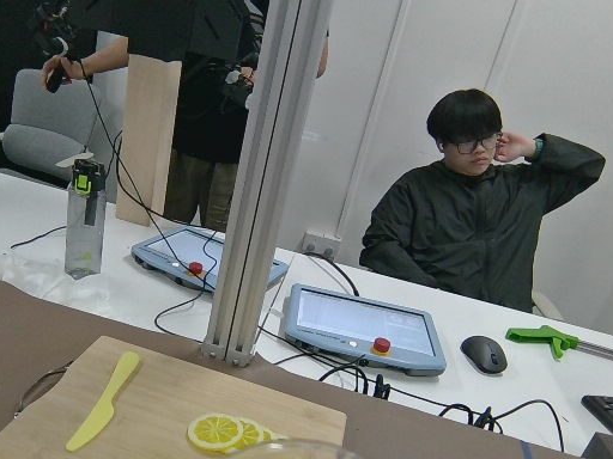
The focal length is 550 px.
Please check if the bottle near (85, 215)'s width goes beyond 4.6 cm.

Yep.

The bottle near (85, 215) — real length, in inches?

Around 8.8 in, longest side.

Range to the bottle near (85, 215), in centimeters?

It's roughly 101.9 cm from the lens.

